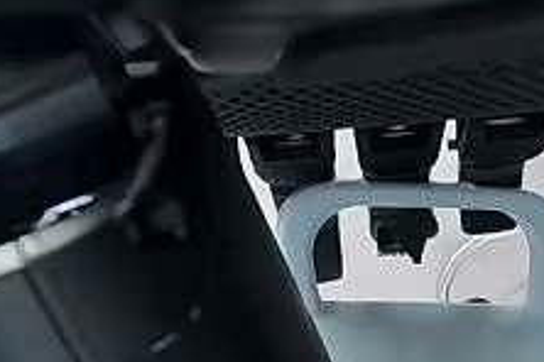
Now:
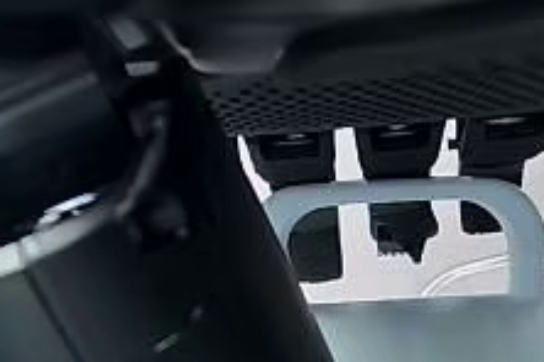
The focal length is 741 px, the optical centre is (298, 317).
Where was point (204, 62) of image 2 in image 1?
on the gripper
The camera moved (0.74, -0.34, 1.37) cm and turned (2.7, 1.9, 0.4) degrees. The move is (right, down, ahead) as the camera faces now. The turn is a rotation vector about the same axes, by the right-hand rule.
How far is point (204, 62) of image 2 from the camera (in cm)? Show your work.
In image 1: it moves with the camera, so can't triangulate
Estimated depth ~ 6.4 cm
